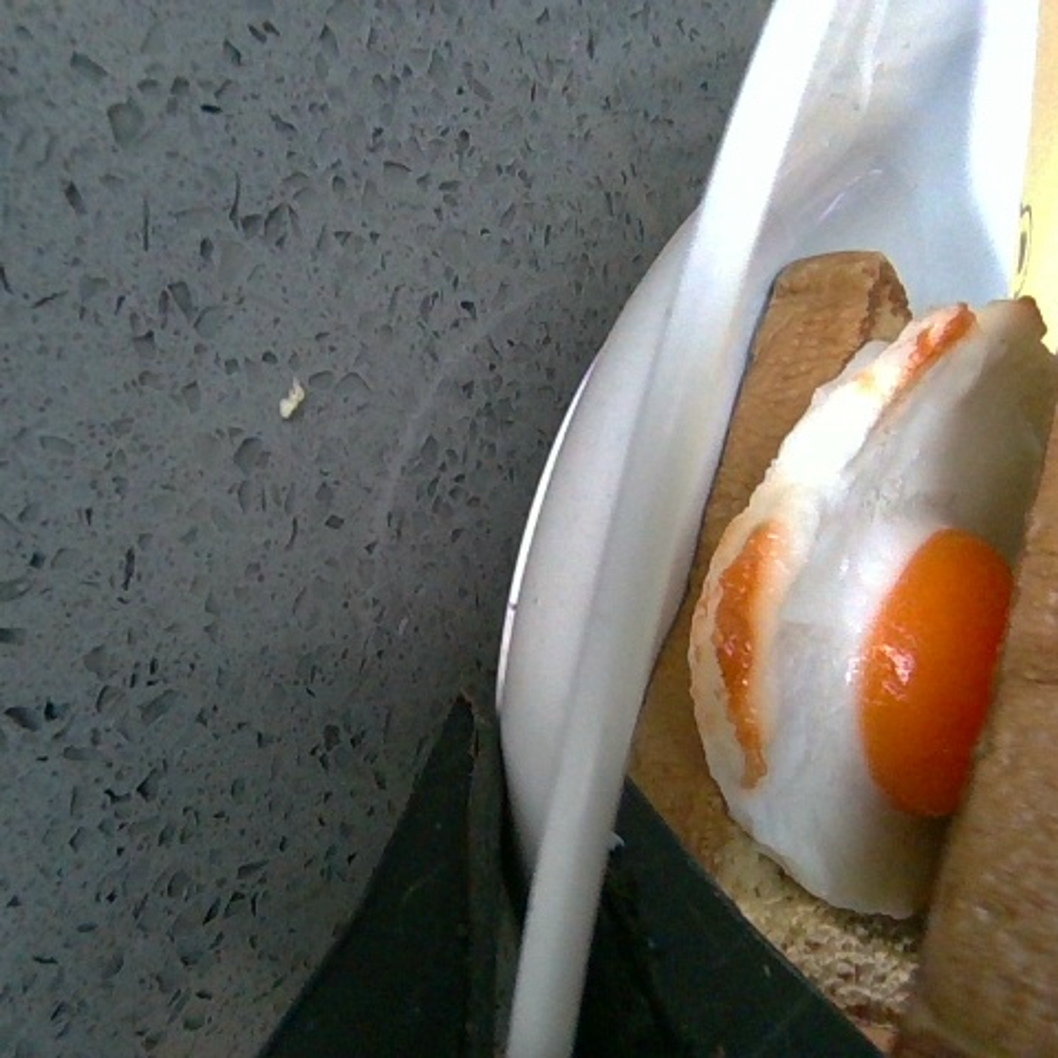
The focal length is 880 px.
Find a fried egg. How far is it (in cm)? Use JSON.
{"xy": [851, 611], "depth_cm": 9.7}
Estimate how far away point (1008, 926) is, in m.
0.076
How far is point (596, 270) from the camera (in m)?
0.121
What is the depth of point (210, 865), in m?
0.089
